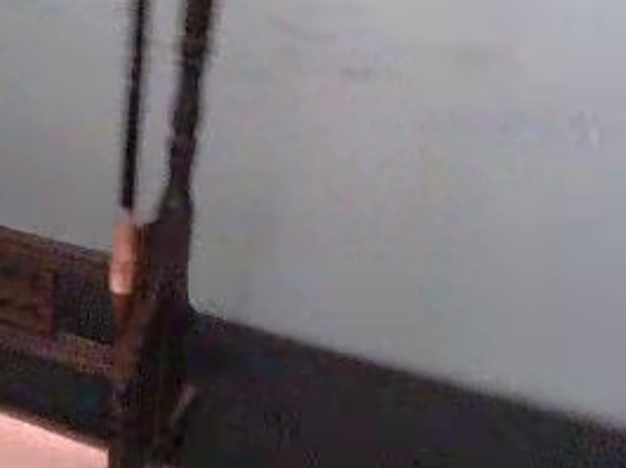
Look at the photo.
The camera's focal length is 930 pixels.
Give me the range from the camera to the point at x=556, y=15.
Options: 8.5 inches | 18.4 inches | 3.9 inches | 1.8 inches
18.4 inches
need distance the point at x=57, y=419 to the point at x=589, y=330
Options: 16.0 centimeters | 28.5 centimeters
28.5 centimeters
